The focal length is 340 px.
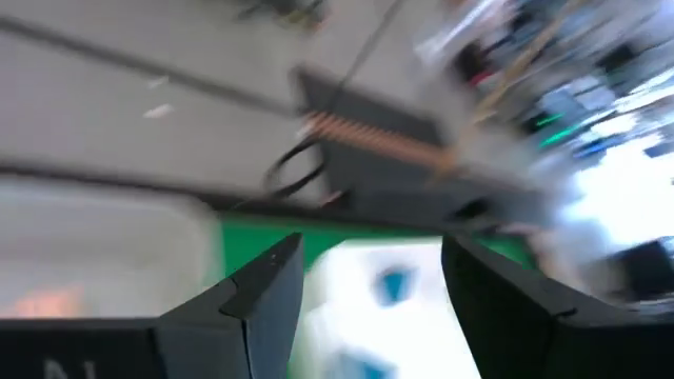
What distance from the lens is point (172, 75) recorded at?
1.502 m

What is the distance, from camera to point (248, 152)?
152.2 centimetres

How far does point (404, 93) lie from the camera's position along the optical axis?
276.5 centimetres

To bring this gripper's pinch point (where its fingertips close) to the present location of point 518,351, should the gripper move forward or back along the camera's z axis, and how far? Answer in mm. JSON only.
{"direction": "back", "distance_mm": 42}

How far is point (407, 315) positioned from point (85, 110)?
1.324 metres

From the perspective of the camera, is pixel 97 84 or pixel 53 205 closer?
pixel 53 205

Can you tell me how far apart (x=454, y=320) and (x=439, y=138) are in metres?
2.459

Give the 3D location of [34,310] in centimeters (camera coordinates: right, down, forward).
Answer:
(-18.1, 6.9, 20.0)

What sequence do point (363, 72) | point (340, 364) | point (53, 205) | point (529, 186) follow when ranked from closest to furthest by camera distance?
point (53, 205)
point (340, 364)
point (363, 72)
point (529, 186)

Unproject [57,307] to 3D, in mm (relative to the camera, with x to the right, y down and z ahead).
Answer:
(-170, 69, 203)

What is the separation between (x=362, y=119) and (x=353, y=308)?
1.878 meters

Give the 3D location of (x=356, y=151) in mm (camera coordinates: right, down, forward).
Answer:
(94, -237, 1932)

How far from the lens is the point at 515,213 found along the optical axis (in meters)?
2.783

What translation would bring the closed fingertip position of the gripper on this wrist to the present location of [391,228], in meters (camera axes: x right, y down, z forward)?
(0.057, 0.028, 0.339)

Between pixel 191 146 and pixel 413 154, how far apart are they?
4.668ft

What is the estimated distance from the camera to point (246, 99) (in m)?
1.702

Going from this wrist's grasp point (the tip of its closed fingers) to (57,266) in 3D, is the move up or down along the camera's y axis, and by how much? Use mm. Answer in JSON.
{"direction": "down", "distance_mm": 30}

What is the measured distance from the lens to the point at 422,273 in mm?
403

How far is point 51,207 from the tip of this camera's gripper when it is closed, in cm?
16.9

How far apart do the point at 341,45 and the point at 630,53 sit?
10.596ft

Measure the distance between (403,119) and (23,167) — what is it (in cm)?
239.9

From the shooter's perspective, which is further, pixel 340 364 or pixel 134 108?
pixel 134 108

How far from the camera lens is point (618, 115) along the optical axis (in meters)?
3.706

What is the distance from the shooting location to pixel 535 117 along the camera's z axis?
13.455 ft

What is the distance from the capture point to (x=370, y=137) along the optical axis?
2084 millimetres

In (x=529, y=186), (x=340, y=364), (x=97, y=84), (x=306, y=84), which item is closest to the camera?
(x=340, y=364)
